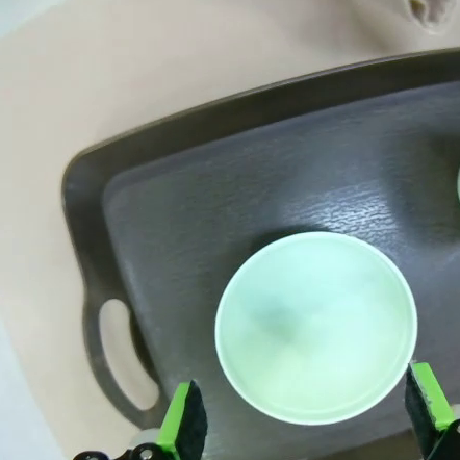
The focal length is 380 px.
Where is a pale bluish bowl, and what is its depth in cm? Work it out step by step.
Location: (316, 329)
Edges: (215, 328), (416, 328)
Apparent span = 416 - 215 = 201 px
Actual span ≈ 12.3 cm
Distance from the camera = focal length × actual span / apparent span = 380 × 12.3 / 201 = 23.3 cm
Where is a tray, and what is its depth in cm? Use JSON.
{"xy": [354, 150], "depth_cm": 25.8}
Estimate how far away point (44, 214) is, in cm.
23.8
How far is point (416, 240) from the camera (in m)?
0.271
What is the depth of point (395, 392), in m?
0.281
